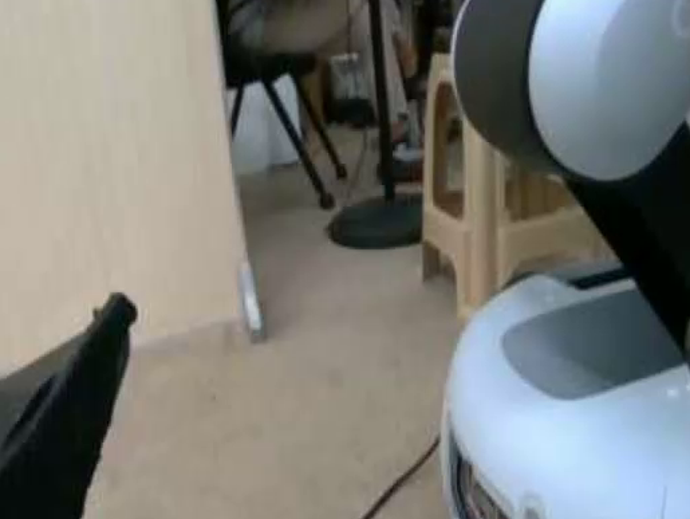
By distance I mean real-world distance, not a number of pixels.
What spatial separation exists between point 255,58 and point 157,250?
0.861 metres

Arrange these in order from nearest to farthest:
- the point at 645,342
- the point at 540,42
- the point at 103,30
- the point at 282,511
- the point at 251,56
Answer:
the point at 540,42, the point at 645,342, the point at 282,511, the point at 103,30, the point at 251,56

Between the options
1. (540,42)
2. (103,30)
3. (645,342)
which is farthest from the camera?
(103,30)

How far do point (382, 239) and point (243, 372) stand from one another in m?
0.671

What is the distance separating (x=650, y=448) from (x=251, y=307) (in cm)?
105.3

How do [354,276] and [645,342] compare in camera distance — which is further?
[354,276]

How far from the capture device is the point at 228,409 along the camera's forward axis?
1199mm

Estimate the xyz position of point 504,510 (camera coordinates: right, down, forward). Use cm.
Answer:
(14.9, 17.5, 58.7)

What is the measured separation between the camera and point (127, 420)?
120.6cm

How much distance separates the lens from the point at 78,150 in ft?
4.656

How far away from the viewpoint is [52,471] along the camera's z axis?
0.280 feet

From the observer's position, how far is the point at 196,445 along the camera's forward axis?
1.104m

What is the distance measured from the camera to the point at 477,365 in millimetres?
707

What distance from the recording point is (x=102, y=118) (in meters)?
1.419

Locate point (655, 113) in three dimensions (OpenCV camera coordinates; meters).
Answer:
(0.227, -0.079, 0.476)

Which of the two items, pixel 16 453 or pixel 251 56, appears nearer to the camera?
pixel 16 453

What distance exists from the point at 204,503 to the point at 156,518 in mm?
71

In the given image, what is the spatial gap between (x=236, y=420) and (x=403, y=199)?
109.2 centimetres

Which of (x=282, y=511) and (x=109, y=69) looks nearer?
(x=282, y=511)

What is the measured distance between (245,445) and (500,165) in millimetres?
662

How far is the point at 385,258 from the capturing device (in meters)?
1.806

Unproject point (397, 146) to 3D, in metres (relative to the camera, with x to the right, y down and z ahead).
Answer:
(0.198, -0.308, 2.461)

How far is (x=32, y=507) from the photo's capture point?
0.080 m
